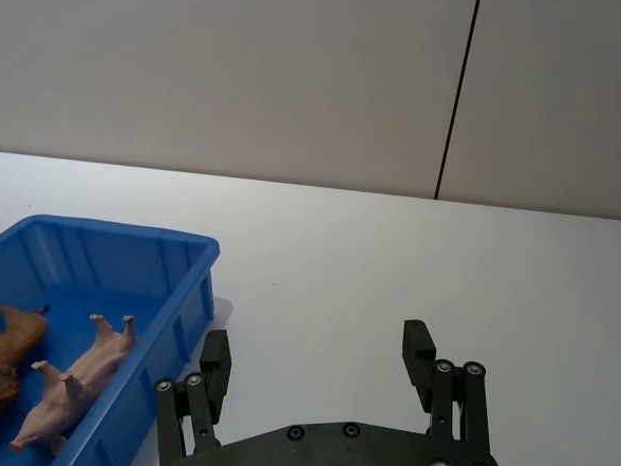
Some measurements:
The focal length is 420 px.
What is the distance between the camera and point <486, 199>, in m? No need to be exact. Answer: 0.57 metres, roughly.
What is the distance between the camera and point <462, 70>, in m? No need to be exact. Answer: 0.49 metres, roughly.
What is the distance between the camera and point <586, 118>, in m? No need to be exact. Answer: 0.49 metres, roughly.
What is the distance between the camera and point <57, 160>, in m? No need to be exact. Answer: 0.64 metres, roughly.
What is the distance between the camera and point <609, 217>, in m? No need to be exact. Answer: 0.55 metres, roughly.
